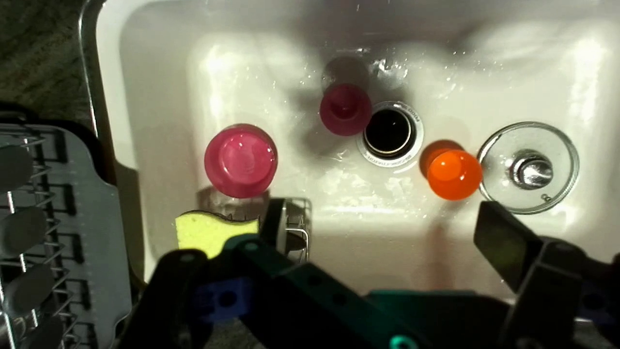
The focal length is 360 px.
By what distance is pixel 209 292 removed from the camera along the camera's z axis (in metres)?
0.11

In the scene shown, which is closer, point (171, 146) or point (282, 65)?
point (171, 146)

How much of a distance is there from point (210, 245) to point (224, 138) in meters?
0.20

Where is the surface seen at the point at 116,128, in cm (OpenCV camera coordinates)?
(-25.1, -6.1, 45.5)

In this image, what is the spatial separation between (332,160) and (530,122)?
31.8cm

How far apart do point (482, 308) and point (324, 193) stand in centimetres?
54.7

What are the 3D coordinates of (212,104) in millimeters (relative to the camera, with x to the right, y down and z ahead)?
(-174, -125, 621)

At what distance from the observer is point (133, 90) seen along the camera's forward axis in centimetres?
46.9

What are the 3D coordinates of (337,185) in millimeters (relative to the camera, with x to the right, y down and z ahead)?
(45, 16, 632)

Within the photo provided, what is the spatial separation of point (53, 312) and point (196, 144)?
0.31 metres

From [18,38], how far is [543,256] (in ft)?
1.79

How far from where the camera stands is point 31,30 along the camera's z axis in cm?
40.9

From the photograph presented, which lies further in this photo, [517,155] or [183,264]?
[517,155]

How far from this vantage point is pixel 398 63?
568 mm

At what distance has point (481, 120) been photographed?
22.52 inches

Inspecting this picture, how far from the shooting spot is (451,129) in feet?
1.91

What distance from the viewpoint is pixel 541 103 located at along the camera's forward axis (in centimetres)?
55.1

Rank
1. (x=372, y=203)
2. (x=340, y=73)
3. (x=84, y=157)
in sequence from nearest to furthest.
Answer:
(x=84, y=157)
(x=340, y=73)
(x=372, y=203)

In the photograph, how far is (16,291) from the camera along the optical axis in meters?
0.34

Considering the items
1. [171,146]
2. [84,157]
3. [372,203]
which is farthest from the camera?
[372,203]

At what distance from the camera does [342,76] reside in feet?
1.92

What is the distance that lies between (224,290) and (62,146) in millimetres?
400

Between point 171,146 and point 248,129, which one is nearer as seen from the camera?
point 171,146
